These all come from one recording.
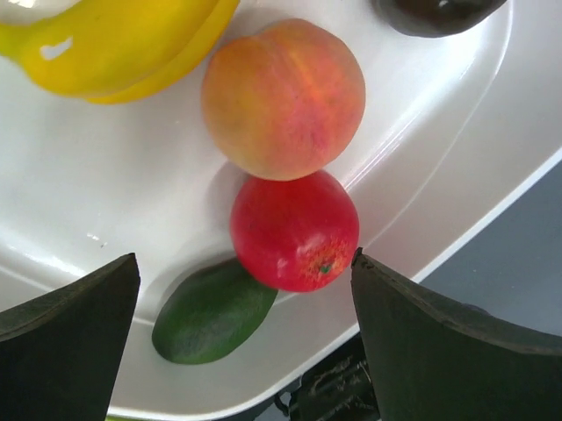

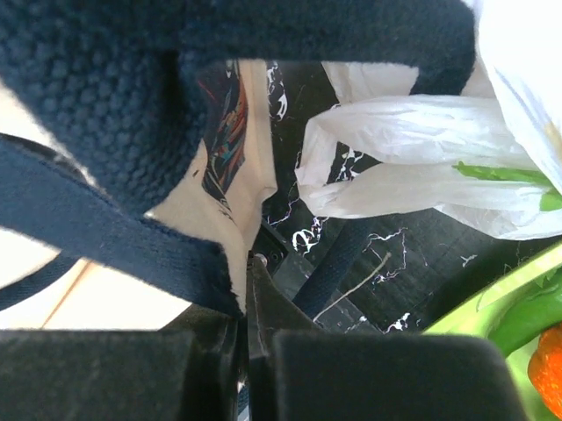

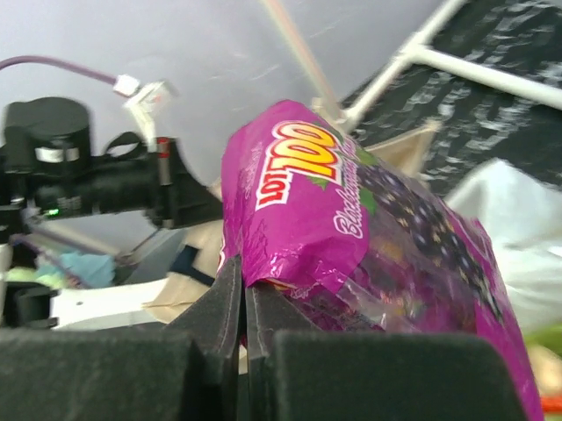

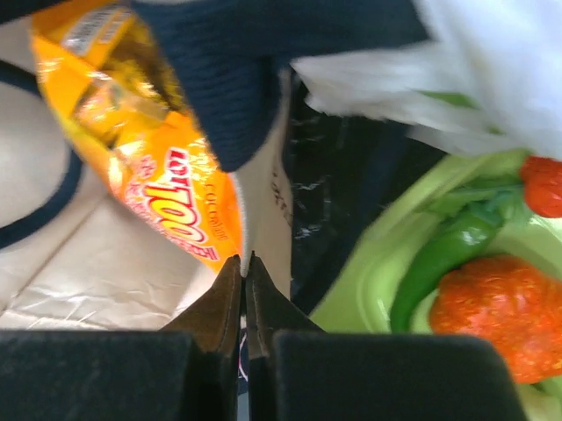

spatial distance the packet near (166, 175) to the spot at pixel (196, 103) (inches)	3.2
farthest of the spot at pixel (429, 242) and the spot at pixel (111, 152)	spot at pixel (429, 242)
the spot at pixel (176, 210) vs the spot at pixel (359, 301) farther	spot at pixel (359, 301)
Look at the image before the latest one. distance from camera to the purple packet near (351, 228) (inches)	5.3
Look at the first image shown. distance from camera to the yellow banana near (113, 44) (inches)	5.2
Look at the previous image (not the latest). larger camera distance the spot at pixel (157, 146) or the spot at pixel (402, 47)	spot at pixel (402, 47)
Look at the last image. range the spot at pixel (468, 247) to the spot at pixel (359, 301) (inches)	4.4
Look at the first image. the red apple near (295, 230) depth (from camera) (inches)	8.0
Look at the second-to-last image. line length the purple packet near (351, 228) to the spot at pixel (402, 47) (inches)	31.6
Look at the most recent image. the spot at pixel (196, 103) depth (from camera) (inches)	4.1
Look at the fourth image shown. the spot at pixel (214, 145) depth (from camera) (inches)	4.4
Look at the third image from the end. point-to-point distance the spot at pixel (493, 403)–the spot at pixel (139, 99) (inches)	2.3
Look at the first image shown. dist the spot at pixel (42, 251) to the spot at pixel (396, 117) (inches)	9.7
